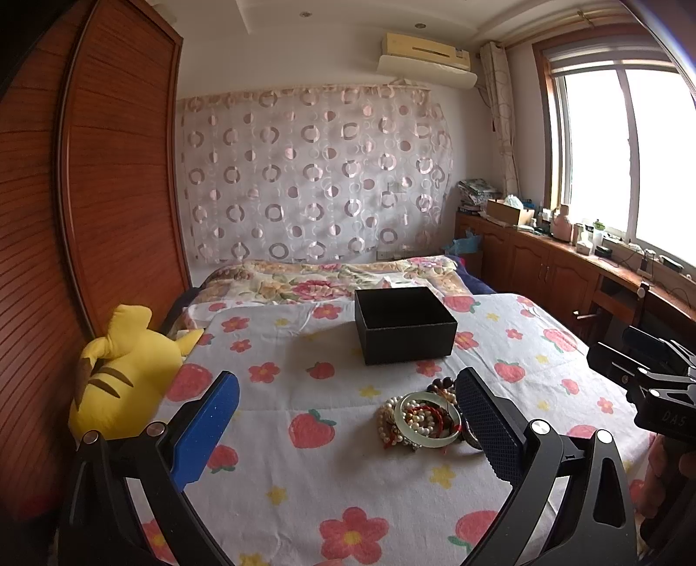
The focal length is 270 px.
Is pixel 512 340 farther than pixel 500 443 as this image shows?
Yes

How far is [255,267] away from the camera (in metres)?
1.391

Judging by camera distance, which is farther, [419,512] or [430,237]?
[430,237]

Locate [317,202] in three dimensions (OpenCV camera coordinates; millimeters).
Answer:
(-242, -747, 2046)

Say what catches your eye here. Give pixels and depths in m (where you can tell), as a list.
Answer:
- wooden wardrobe (87, 173)
- strawberry-print sheet (304, 479): 0.200 m
- floral quilt (326, 278): 1.375 m
- yellow plush toy (126, 374): 0.426 m
- pale green bangle (429, 418)

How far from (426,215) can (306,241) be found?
3.450 ft

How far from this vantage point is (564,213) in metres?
1.242

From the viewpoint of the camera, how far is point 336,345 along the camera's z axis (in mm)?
397

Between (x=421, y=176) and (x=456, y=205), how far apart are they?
1.443 feet

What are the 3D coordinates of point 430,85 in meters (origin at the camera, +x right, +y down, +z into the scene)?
(0.722, -1.834, 1.715)

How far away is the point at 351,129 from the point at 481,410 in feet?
7.256

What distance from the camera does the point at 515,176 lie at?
1766 millimetres

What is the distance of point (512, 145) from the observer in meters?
1.674

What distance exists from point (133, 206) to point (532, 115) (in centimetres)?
264.2

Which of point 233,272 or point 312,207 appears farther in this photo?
point 312,207

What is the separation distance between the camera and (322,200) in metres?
2.045

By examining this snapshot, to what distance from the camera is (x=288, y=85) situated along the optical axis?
1604 millimetres

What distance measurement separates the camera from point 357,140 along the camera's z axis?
187.3 cm
